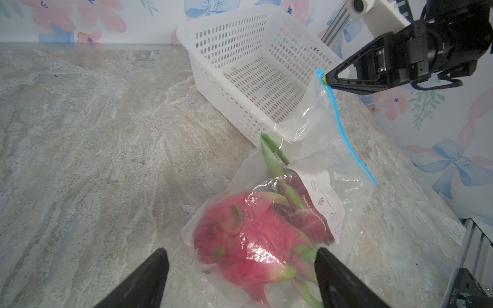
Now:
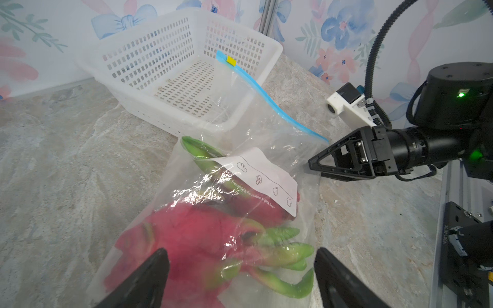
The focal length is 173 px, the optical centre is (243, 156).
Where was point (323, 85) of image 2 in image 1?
[369, 115]
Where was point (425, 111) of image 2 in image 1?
moved
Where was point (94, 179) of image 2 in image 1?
[162, 143]
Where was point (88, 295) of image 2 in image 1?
[149, 244]
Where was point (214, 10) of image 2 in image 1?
[289, 11]
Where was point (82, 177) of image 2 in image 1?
[152, 138]
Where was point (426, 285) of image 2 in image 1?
out of view
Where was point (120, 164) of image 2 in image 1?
[184, 136]
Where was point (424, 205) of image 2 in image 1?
[439, 263]
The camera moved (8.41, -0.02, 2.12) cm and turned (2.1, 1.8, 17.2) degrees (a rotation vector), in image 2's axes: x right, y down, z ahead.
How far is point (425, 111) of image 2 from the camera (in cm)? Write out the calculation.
Same point in image 1: it moved, so can't triangulate
Depth by eye ≈ 22.8 cm
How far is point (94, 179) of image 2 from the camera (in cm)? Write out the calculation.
Same point in image 1: (162, 143)
Lens distortion: small
Without the rotation = (162, 143) rotated by (-2.1, -1.8, -17.2) degrees = (156, 175)
Shift in x = 156 − 94 = 62 px
Pixels from centre = 156 − 243 = -87 px
Depth = (focal length × move right − pixels from centre × move ahead) ÷ shift = (173 × 8.41 − (-87) × 2.12) ÷ 62 = (1454.93 − (-184.44)) ÷ 62 = 1639.37 ÷ 62 = 26.4 cm
